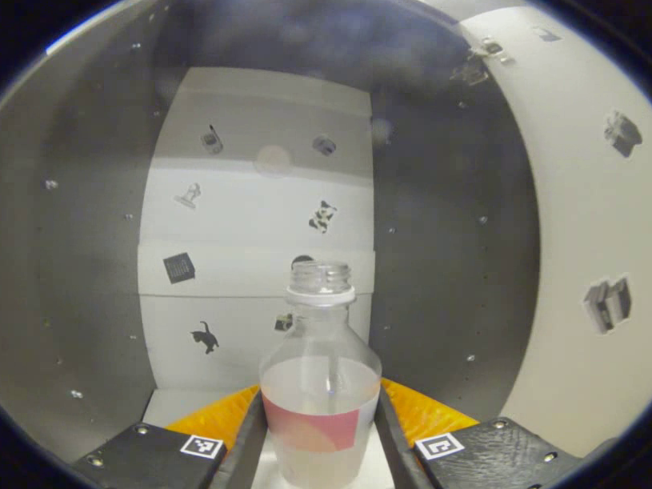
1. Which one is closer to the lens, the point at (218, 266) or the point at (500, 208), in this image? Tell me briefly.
The point at (500, 208) is in front.
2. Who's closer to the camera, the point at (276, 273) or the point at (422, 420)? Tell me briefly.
The point at (422, 420) is in front.
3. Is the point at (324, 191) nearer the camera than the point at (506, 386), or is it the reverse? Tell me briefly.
That would be the point at (506, 386).
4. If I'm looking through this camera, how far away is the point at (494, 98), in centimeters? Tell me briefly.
I'd say 18.7 centimetres.
